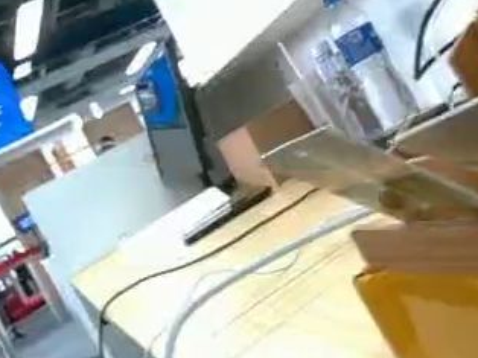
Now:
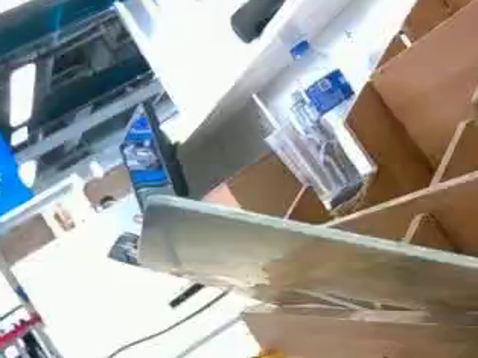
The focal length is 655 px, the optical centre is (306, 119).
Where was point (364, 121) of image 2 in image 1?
[469, 59]
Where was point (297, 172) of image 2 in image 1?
[317, 122]
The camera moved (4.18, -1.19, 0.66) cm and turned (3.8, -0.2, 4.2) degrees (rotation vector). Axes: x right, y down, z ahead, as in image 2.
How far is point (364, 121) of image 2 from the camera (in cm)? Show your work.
Same point in image 1: (469, 59)
Lens distortion: small
Corrected for the turn = (469, 59) rotated by (-3.8, 0.2, -4.2) degrees = (467, 91)
Disparity in x = 467 - 364 = 103 px
Pixels from centre = 467 - 306 = 161 px
Depth = (focal length * move right - pixels from centre * move ahead) / disparity = (655 * 4.18 - 161 * 0.66) / 103 = (2737.9 - 106.26) / 103 = 2631.64 / 103 = 25.5 cm
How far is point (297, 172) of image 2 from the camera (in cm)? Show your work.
Same point in image 1: (317, 122)
Lens distortion: small
Corrected for the turn = (317, 122) rotated by (-3.8, 0.2, -4.2) degrees = (321, 165)
Disparity in x = 321 - 297 = 24 px
Pixels from centre = 321 - 306 = 15 px
Depth = (focal length * move right - pixels from centre * move ahead) / disparity = (655 * 4.18 - 15 * 0.66) / 24 = (2737.9 - 9.9) / 24 = 2728 / 24 = 113.7 cm
